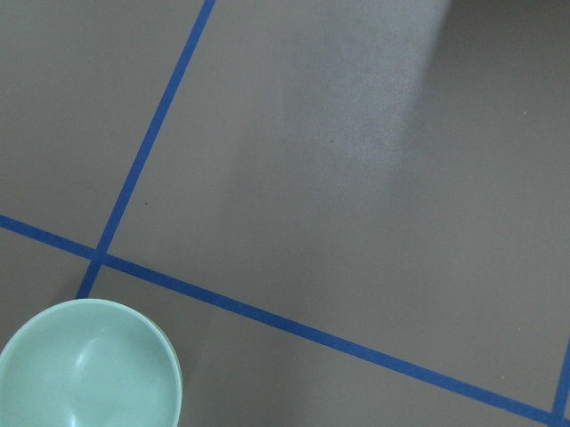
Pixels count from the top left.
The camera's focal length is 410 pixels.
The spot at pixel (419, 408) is 0 inches above the table.
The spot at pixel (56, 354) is 1 inch above the table.
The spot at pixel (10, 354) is 2 inches above the table.
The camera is 14 inches above the table.
